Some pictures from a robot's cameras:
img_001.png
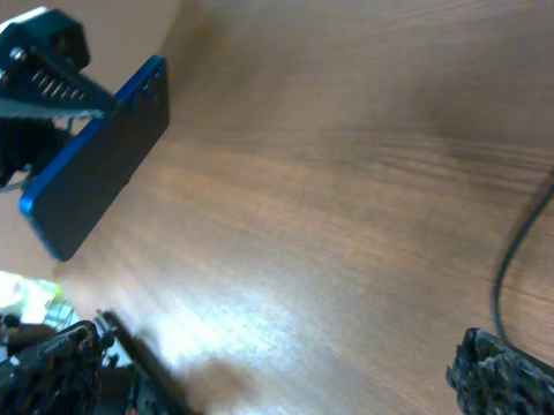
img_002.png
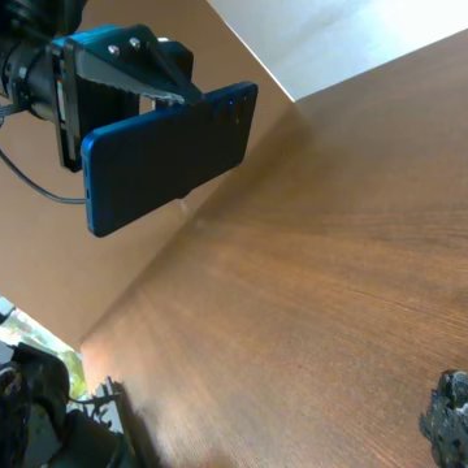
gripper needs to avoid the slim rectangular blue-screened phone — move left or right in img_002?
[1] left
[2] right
2
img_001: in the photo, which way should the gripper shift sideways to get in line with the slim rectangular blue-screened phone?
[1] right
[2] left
2
